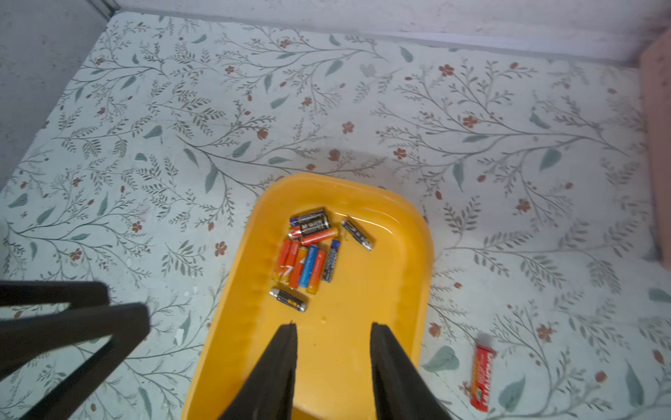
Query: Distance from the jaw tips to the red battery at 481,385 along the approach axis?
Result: 2.2in
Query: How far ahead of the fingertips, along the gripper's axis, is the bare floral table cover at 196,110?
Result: 12.4in
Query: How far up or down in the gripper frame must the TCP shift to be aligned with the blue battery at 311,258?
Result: down by 3.0in
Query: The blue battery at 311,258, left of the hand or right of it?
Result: left
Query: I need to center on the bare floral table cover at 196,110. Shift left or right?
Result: left
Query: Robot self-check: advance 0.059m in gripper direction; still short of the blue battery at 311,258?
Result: yes
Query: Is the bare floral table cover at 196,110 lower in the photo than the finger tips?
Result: no
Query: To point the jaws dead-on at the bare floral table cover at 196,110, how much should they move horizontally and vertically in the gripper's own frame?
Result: left by 8.2in and up by 2.0in
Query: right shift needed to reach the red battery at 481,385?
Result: yes
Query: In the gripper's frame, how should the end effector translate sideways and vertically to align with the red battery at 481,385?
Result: right by 5.1in and down by 5.4in
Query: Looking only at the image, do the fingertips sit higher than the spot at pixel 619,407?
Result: yes
